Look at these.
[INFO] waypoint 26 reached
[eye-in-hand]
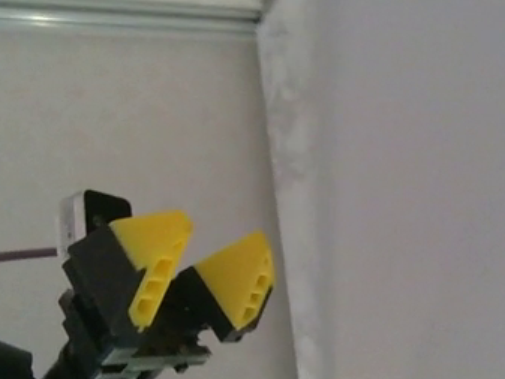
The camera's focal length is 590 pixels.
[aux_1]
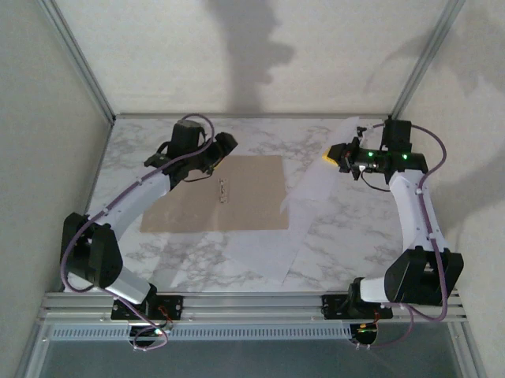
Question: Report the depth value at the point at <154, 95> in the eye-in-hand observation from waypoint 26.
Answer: approximately 0.921 meters

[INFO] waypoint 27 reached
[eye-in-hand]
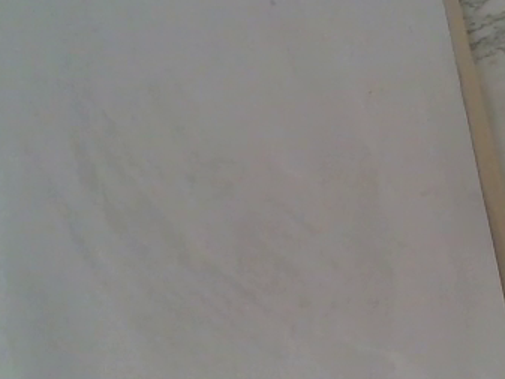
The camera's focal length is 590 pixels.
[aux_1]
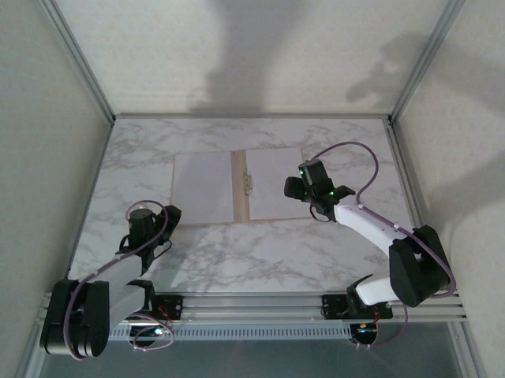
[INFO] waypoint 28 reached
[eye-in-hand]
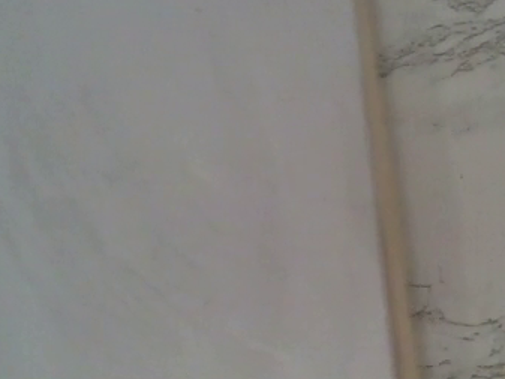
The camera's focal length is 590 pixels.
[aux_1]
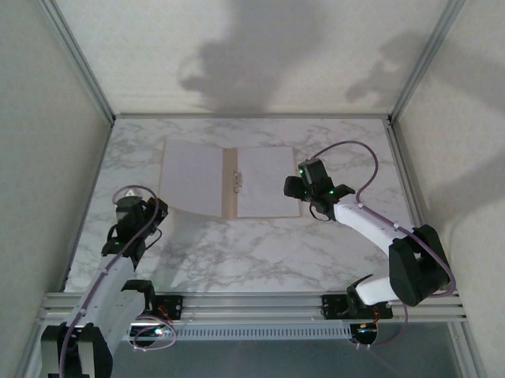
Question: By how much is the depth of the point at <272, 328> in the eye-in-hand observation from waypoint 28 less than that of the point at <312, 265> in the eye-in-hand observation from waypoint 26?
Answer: 0.580 meters

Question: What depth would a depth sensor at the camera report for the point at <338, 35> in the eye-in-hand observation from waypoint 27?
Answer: approximately 0.235 meters

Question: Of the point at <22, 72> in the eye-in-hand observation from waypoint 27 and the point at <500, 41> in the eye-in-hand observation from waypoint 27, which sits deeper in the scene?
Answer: the point at <22, 72> in the eye-in-hand observation from waypoint 27

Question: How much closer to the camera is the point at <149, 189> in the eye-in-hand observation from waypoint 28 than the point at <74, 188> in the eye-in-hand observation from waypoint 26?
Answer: 0.620 meters

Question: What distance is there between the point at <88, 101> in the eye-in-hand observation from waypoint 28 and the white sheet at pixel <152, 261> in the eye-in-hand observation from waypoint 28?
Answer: approximately 0.080 meters

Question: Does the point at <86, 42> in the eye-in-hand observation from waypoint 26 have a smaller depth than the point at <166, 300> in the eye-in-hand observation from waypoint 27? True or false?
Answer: false

